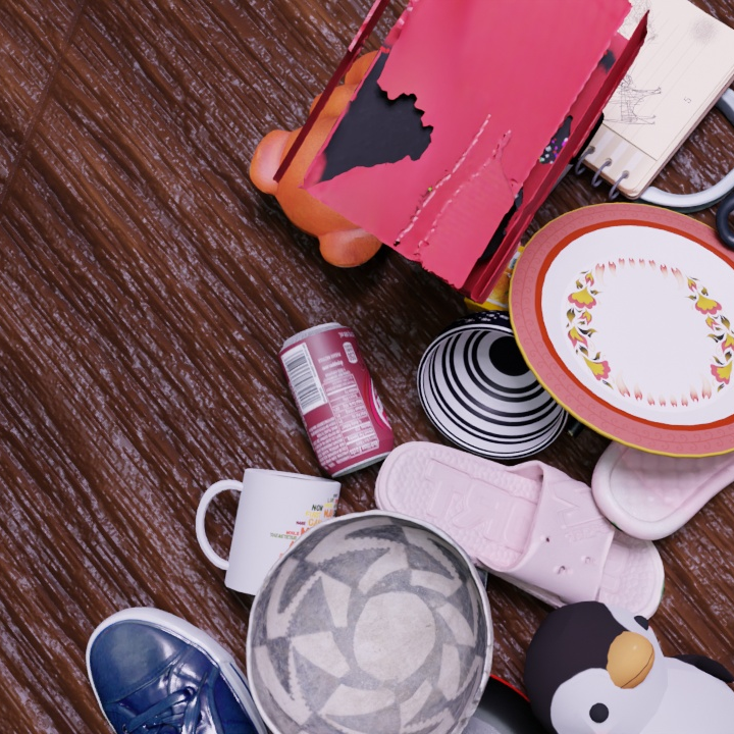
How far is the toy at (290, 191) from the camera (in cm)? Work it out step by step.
Edge pixels: (356, 59), (353, 268)
Real size across the view ≈ 17.0 cm
Size in pixels = √((356 - 353)² + (268 - 59)²) = 209 px
Focal length ≈ 940 px
Depth = focal length × real size / size in pixels = 940 × 17.0 / 209 = 76.5 cm
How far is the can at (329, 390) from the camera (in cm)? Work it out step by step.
Edge pixels: (310, 327), (363, 468)
Real size across the view ≈ 12.1 cm
Size in pixels = √((363 - 310)² + (468 - 327)²) = 151 px
Depth = focal length × real size / size in pixels = 940 × 12.1 / 151 = 75.3 cm
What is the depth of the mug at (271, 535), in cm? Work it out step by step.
Edge pixels: (335, 480), (229, 588)
Real size across the view ≈ 11.9 cm
Size in pixels = √((335 - 229)² + (588 - 480)²) = 151 px
Depth = focal length × real size / size in pixels = 940 × 11.9 / 151 = 74.1 cm
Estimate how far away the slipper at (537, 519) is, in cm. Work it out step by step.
Edge pixels: (393, 450), (663, 596)
Real size across the view ≈ 23.3 cm
Size in pixels = √((663 - 393)² + (596 - 450)²) = 307 px
Depth = focal length × real size / size in pixels = 940 × 23.3 / 307 = 71.3 cm
